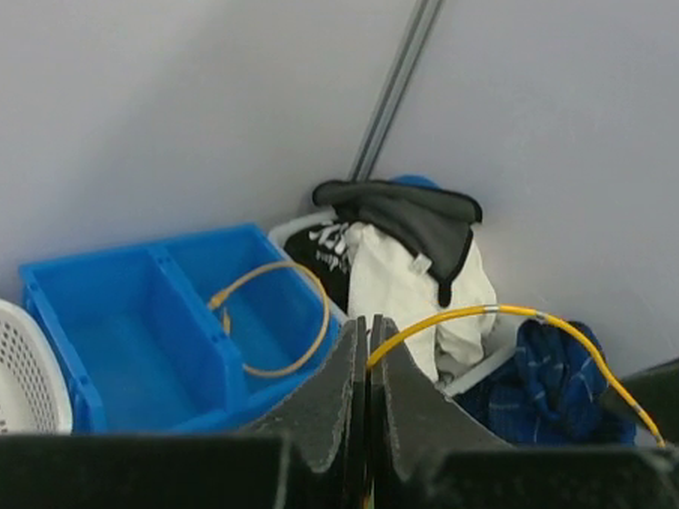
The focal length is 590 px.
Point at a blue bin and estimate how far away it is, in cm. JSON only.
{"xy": [149, 359], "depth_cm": 73.1}
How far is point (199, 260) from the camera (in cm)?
79.5
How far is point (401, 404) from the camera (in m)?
0.089
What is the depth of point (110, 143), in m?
0.649
